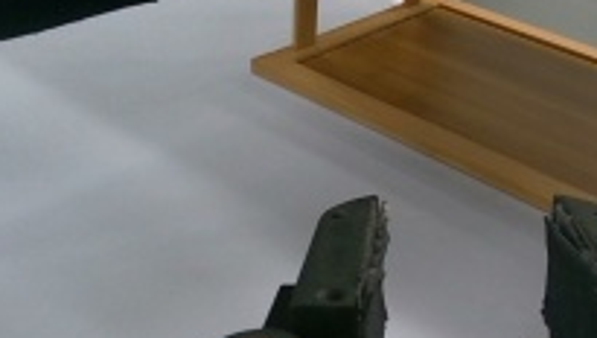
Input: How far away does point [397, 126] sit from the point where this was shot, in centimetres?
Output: 39.4 cm
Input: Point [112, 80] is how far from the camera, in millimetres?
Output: 450 mm
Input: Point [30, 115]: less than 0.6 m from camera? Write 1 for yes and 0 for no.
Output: 1
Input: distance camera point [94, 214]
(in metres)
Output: 0.336 m
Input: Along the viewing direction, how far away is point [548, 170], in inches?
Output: 14.1 in
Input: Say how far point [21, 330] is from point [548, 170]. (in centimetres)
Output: 28.0 cm
